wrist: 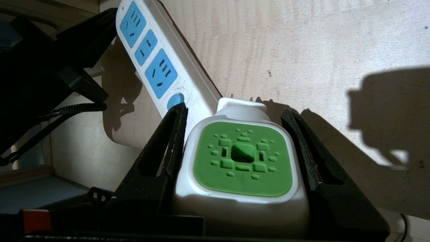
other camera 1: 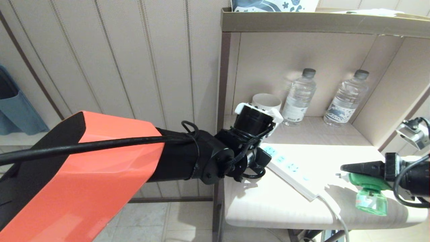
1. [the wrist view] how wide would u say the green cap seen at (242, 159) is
About 3.5cm, judging by the image.
